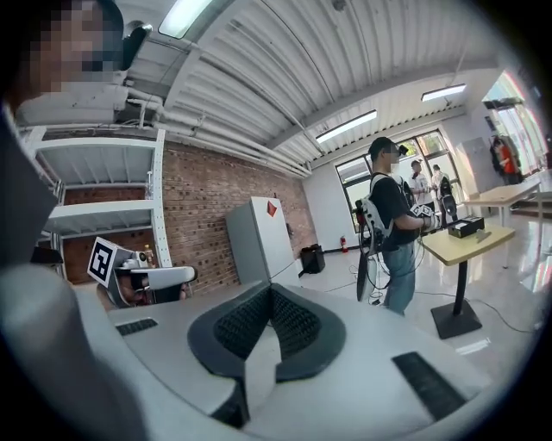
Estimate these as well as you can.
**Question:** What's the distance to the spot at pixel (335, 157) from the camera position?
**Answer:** 3.25 m

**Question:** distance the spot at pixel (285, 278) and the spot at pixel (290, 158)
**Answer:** 2.94 m

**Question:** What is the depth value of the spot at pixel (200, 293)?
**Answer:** 1.17 m

